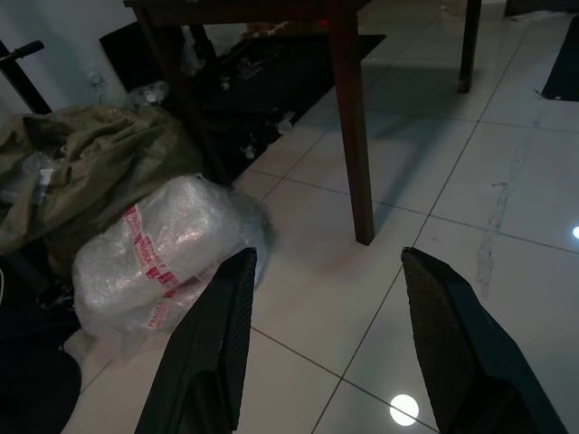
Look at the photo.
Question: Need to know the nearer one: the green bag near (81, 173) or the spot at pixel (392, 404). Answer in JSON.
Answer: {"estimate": "spot at pixel (392, 404)"}

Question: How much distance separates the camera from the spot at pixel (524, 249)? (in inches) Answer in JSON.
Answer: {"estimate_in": 36}

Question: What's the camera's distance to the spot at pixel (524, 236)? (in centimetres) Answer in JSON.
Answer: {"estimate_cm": 93}

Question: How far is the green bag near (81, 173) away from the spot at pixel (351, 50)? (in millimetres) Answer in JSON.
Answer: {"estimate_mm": 677}

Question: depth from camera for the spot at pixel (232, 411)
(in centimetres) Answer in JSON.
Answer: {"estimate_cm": 7}

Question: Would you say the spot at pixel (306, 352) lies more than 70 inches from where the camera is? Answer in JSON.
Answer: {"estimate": false}

